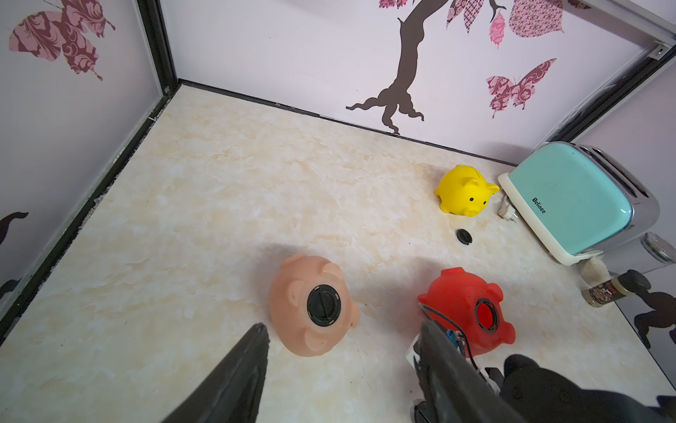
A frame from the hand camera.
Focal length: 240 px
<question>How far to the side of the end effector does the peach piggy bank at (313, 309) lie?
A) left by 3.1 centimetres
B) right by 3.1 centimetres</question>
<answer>A)</answer>
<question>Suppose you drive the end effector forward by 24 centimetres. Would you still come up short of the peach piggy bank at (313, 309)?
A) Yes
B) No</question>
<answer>B)</answer>
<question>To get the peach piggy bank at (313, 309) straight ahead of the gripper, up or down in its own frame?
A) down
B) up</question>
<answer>A)</answer>
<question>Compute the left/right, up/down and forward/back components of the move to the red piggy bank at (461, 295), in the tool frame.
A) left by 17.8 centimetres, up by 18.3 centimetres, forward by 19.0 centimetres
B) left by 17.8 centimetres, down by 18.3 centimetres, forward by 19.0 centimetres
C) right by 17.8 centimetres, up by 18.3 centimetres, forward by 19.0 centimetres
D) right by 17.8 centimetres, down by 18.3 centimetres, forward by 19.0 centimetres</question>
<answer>D)</answer>
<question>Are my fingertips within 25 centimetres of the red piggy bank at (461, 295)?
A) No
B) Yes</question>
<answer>A)</answer>
